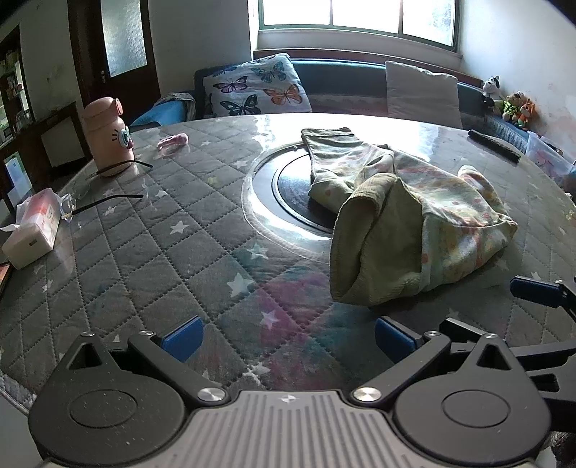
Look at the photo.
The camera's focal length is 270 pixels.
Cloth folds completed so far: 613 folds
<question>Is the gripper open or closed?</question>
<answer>The gripper is open, with a wide gap between its two blue-tipped fingers.</answer>
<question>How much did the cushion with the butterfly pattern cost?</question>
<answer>The photo can't show what the butterfly cushion cost, so I can't tell.</answer>
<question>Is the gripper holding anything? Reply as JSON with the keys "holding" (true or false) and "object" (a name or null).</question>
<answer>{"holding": false, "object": null}</answer>
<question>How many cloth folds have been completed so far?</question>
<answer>So far, 613 folds have been completed.</answer>
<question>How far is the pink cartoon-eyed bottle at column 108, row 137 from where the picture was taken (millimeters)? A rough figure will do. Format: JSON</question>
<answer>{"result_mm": 369}</answer>
